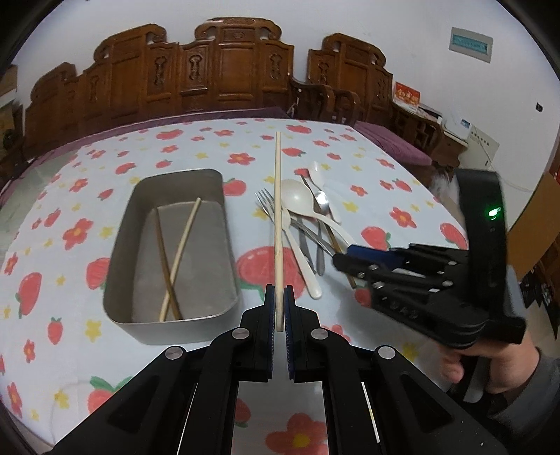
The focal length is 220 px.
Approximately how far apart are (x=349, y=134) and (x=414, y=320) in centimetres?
68.3

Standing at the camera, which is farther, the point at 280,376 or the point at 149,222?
the point at 149,222

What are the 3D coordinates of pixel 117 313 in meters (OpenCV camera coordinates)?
(-0.145, 0.068, 0.144)

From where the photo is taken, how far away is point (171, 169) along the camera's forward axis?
0.37 m

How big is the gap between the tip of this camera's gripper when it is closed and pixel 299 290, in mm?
100

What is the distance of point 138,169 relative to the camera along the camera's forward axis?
0.36 metres

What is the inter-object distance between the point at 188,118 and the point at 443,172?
6.115ft

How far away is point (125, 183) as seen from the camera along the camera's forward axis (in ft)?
1.07

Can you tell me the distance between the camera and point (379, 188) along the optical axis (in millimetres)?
405

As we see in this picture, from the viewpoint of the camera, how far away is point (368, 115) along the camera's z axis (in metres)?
1.30

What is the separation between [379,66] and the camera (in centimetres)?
108.3

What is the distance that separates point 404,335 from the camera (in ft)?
0.64

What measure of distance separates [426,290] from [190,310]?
20.5cm

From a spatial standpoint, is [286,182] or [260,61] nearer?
[286,182]

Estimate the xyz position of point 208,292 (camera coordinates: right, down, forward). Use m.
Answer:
(-0.074, 0.056, 0.209)

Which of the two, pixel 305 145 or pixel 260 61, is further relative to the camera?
pixel 260 61

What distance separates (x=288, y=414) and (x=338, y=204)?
30.3 centimetres

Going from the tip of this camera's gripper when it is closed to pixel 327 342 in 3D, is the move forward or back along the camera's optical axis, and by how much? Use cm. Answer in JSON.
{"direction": "back", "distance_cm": 6.1}

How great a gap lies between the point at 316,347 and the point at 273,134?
0.56 meters

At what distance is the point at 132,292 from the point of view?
0.19 metres

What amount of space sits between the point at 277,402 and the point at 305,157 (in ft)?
1.48

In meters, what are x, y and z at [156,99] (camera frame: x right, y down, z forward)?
(-0.728, -0.822, 0.922)

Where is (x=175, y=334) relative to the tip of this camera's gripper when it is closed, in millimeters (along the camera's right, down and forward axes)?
(-84, 43, 17)

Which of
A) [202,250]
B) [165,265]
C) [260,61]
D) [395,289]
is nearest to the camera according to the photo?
[395,289]

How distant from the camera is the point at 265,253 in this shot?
0.26 m

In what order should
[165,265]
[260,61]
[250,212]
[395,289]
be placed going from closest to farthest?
[395,289] → [165,265] → [250,212] → [260,61]

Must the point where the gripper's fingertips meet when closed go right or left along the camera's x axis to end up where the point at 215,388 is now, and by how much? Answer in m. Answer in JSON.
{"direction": "left", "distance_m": 0.018}
